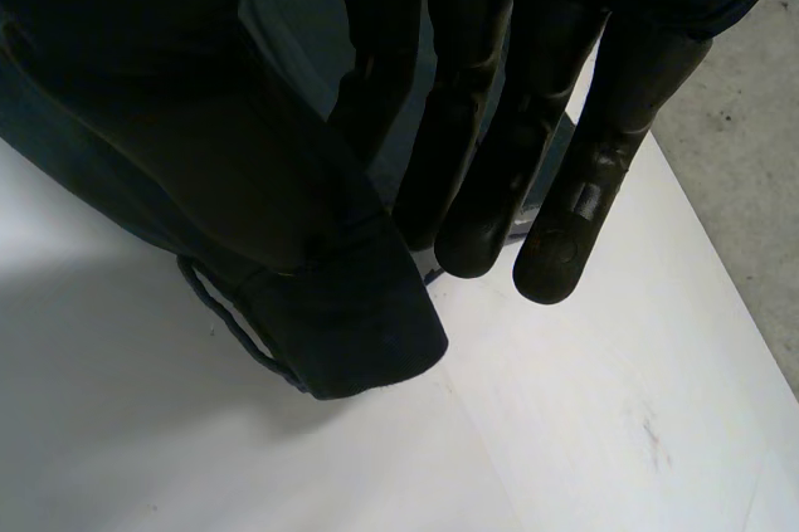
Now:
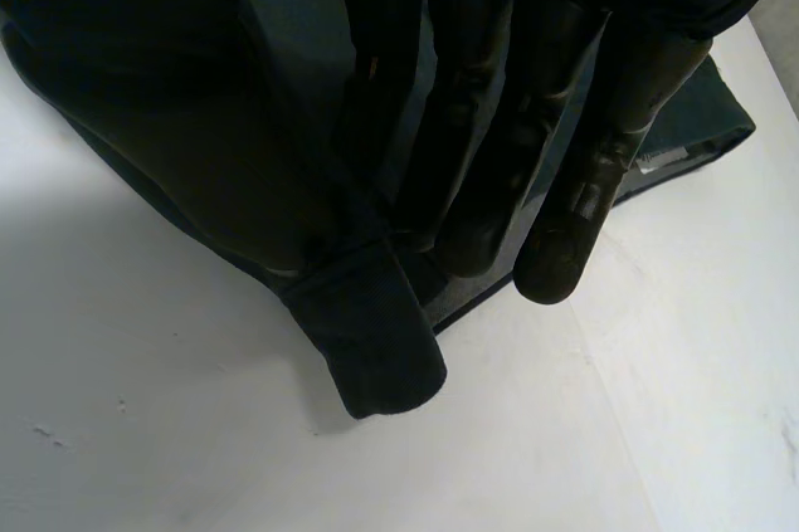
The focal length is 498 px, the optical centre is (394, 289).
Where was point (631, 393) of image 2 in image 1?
[495, 412]
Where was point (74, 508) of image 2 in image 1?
out of view
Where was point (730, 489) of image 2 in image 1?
[596, 488]
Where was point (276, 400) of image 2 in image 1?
[109, 479]
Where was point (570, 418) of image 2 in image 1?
[433, 446]
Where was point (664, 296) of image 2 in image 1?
[527, 315]
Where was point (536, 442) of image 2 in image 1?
[398, 475]
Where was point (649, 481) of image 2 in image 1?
[516, 494]
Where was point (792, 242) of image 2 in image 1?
[650, 247]
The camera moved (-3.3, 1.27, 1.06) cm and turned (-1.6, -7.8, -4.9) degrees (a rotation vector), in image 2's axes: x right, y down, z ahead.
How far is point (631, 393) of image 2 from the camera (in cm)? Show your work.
Same point in image 1: (495, 412)
Lens distortion: small
Without the rotation = (495, 412) rotated by (1.6, 7.8, 4.9) degrees = (556, 413)
Disparity in x = 556 - 631 = -75 px
Pixels from centre = 556 - 394 = 162 px
Depth = (focal length × move right - pixels from centre × move ahead) / disparity = (498 × (-3.3) - 162 × 1.06) / (-75) = (-1643.4 - 171.72) / (-75) = -1815.12 / (-75) = 24.2 cm
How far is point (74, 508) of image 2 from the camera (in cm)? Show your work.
Same point in image 1: out of view, so can't triangulate
Estimated depth ≈ 11.4 cm
